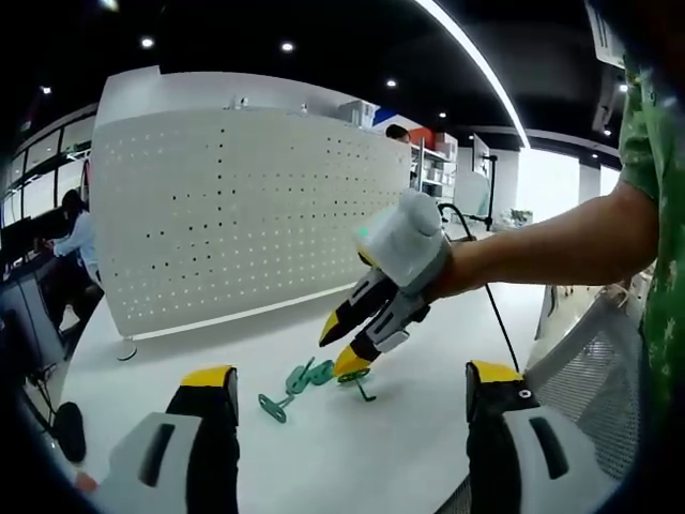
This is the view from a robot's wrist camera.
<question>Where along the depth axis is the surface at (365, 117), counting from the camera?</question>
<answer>2.622 m</answer>
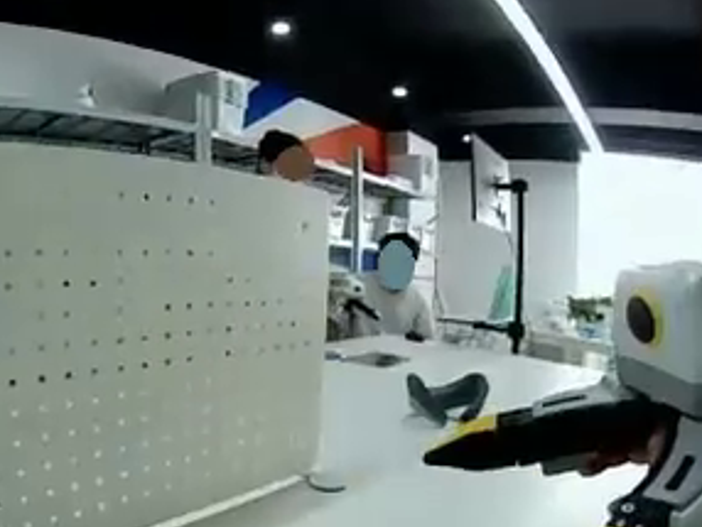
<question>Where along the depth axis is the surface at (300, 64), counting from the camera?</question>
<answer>4.188 m</answer>
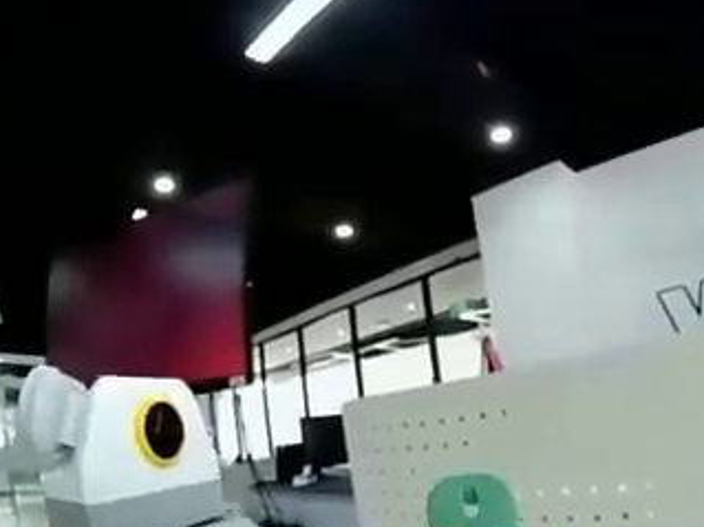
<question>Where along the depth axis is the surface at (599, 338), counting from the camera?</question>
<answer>2.495 m</answer>
